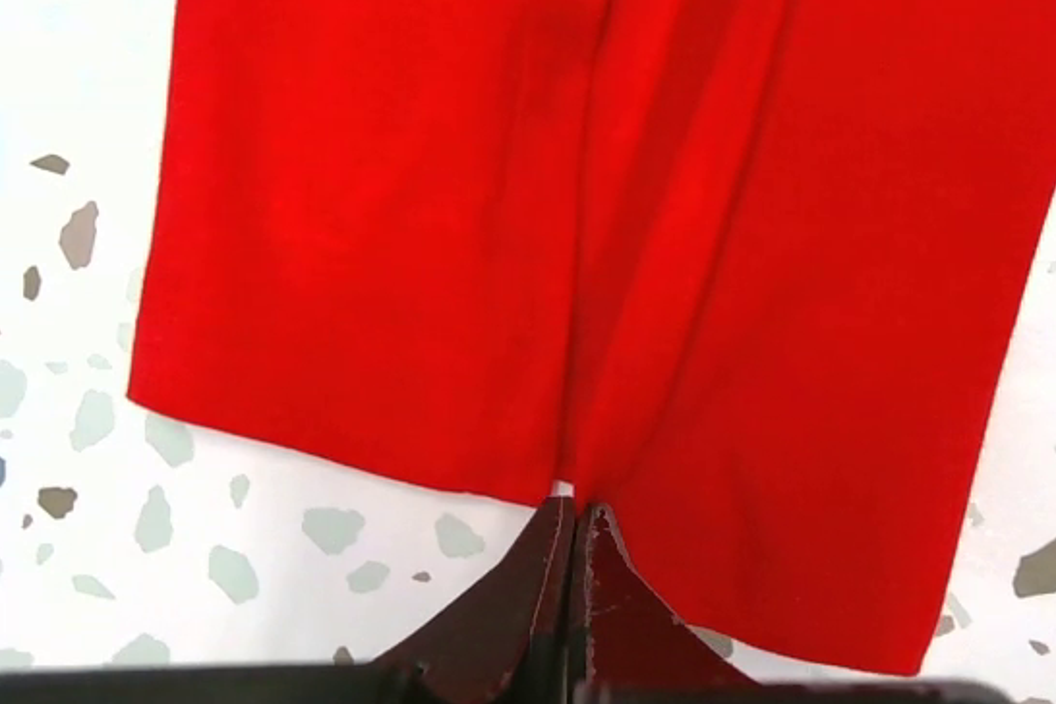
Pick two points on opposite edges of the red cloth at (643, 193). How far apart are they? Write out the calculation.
True size ≈ 22.9 cm
Endpoints: (174, 56), (1017, 304)
Size in the image = √((1017 - 174)² + (304 - 56)²) = 879 px
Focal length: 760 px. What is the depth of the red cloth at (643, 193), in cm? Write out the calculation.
Depth = focal length × true size / size in the image = 760 × 22.9 / 879 = 19.8 cm
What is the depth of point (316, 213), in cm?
20.6
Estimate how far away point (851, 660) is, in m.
0.201
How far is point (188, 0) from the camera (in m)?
0.201
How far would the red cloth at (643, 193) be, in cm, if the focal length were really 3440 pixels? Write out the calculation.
Depth = focal length × true size / size in the image = 3440 × 22.9 / 879 = 89.6 cm
